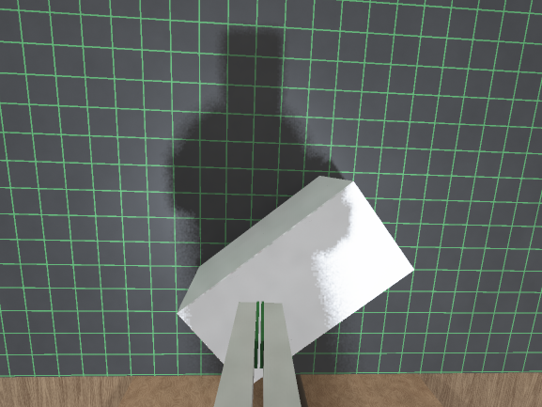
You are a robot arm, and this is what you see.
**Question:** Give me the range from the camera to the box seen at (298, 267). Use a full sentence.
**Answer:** The image puts the box seen at (298, 267) at a depth of 7.1 inches.

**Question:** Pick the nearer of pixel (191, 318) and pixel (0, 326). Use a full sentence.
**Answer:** Out of pixel (191, 318) and pixel (0, 326), closest to the camera is pixel (191, 318).

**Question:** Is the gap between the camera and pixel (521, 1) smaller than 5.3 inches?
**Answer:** No

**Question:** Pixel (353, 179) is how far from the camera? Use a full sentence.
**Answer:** The z-distance from the camera to pixel (353, 179) is 10.3 inches.

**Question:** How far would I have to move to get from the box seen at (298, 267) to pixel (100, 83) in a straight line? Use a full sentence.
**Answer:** The straight-line distance between the box seen at (298, 267) and pixel (100, 83) is 9.5 inches.

